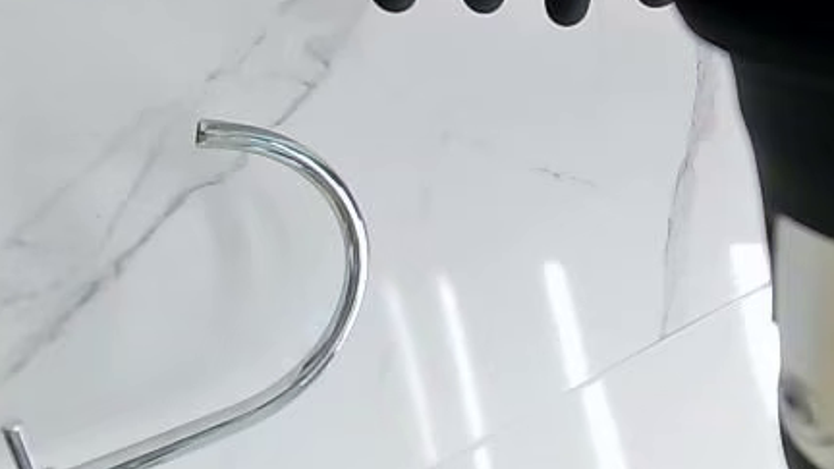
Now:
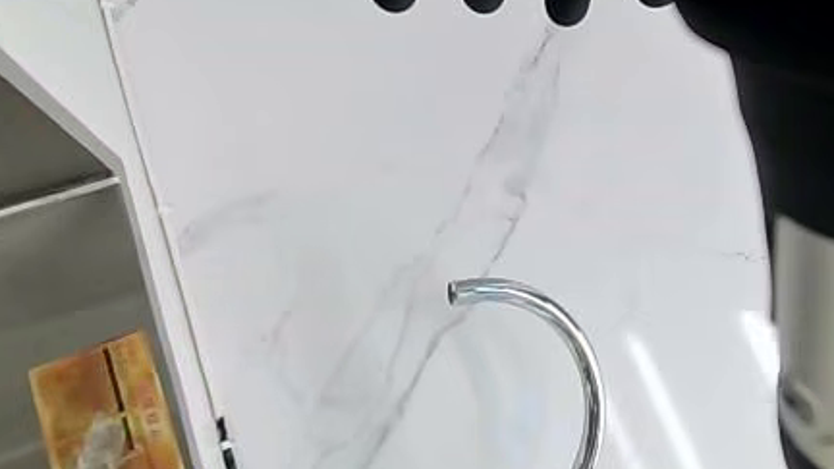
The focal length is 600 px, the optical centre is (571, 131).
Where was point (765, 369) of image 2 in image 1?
[546, 285]
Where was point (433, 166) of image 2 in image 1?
[219, 4]
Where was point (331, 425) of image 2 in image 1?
[18, 271]
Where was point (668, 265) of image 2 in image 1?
[474, 169]
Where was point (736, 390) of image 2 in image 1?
[514, 300]
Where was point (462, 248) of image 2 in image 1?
[237, 103]
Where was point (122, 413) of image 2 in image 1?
out of view
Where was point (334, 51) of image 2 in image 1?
out of view
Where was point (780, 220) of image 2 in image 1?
on the gripper
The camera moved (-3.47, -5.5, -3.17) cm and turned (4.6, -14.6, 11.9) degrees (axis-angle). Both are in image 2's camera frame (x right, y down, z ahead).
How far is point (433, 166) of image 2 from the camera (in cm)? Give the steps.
In image 1: (219, 4)
Lens distortion: small
With the camera's turn undone = (219, 4) rotated by (-4.6, 14.6, -11.9) degrees = (391, 116)
Shift in y = 116 - 166 = -50 px
Pixels from centre = 116 - 131 = -15 px
Depth = (focal length * move down - pixels from centre * move ahead) / shift = (600 * (-5.5) - (-15) * (-3.17)) / (-50) = (-3300 - 47.55) / (-50) = -3347.55 / (-50) = 67.0 cm
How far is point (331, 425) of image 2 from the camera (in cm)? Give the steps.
In image 1: (18, 271)
Lens distortion: small
With the camera's turn undone = (18, 271) rotated by (-4.6, 14.6, -11.9) degrees = (277, 377)
Shift in x = 277 - 331 = -54 px
Pixels from centre = 277 - 571 = -294 px
Depth = (focal length * move right - pixels from centre * move ahead) / shift = (600 * (-3.47) - (-294) * (-3.17)) / (-54) = (-2082 - 931.98) / (-54) = -3013.98 / (-54) = 55.8 cm
